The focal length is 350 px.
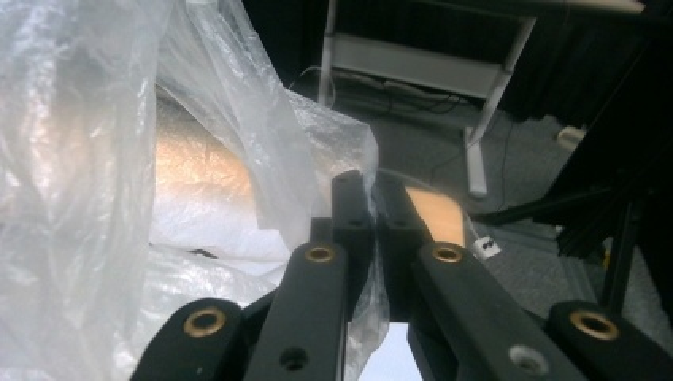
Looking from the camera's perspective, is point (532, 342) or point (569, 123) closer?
point (532, 342)

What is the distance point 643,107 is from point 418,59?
30.30 inches

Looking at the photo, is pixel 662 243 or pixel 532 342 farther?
pixel 662 243

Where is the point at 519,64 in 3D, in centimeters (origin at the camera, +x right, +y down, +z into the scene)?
(87.7, -60.4, 162.6)

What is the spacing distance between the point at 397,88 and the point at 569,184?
3.350ft

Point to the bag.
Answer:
(96, 159)

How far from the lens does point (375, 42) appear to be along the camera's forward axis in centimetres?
141.5

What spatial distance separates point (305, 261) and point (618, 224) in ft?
4.053

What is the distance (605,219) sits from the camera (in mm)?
1030

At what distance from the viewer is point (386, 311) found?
84 mm

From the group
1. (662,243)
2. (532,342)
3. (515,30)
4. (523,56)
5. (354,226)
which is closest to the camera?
(532,342)

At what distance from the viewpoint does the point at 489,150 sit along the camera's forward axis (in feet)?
5.221

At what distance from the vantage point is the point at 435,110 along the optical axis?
5.842 ft

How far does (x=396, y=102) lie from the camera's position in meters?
1.789

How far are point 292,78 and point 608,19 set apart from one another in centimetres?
123.6

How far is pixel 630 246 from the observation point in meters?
0.948

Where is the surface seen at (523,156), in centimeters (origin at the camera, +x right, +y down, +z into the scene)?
(87.1, -16.3, 159.0)

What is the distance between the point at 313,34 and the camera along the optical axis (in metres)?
1.484
